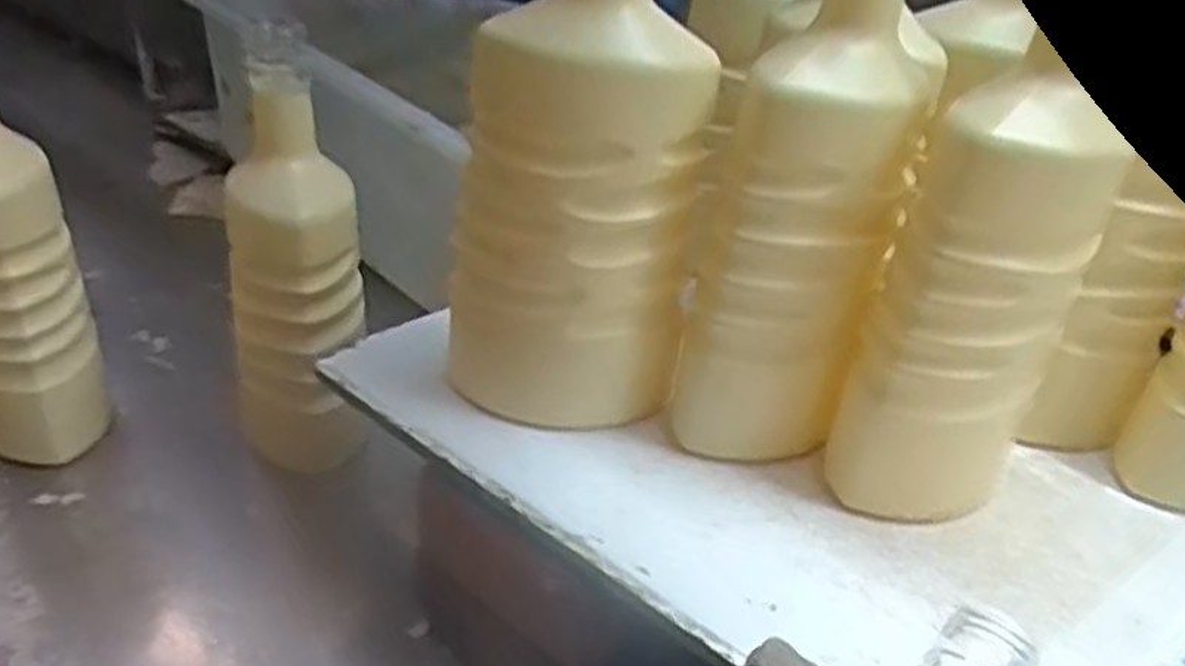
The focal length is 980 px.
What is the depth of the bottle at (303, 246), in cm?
55.6
